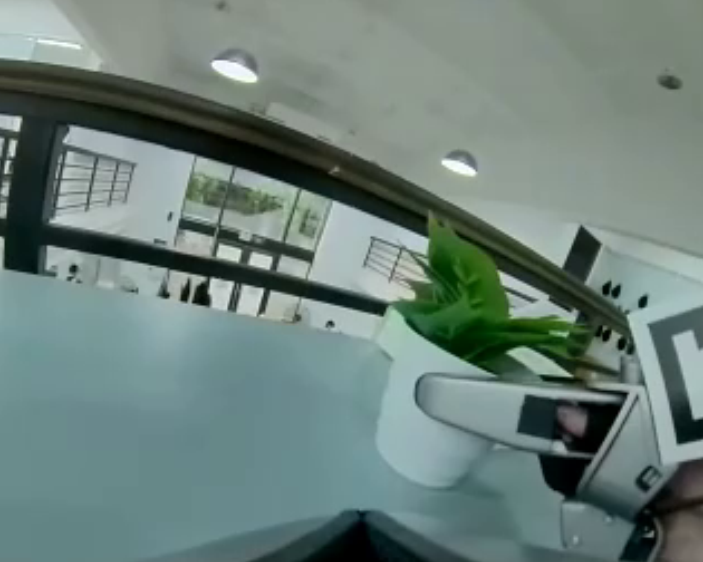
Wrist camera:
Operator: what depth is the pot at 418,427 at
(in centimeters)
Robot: 19.3
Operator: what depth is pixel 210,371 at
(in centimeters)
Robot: 26.8
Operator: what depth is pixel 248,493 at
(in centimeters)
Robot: 15.8
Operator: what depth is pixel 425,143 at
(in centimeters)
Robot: 634.7
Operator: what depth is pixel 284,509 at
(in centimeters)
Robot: 15.5
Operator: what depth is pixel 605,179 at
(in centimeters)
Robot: 368.5
